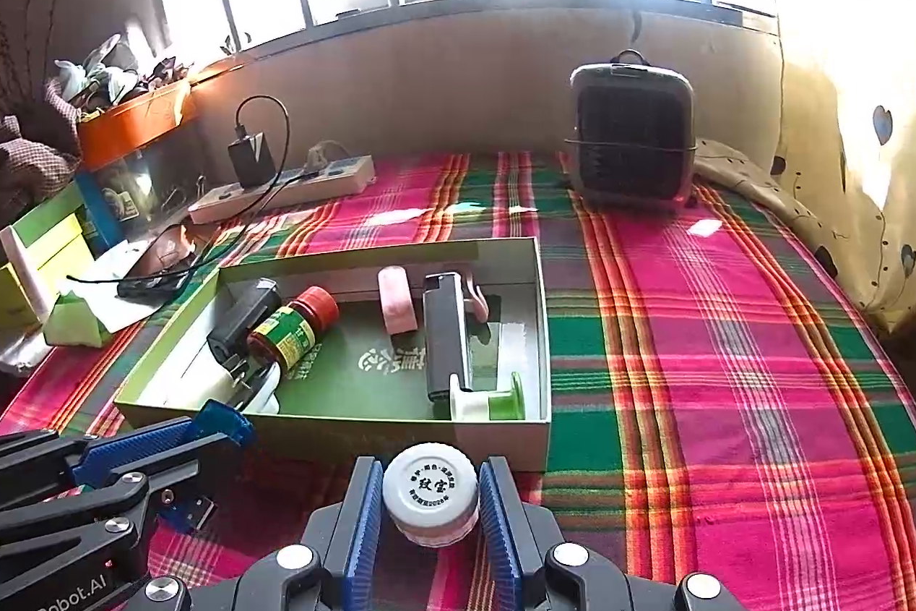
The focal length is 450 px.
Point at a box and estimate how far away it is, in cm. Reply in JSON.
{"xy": [501, 434], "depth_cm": 17.2}
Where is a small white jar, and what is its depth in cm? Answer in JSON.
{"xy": [429, 492], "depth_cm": 11.8}
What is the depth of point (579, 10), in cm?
40.1
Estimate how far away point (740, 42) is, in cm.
34.7
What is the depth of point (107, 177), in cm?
54.5
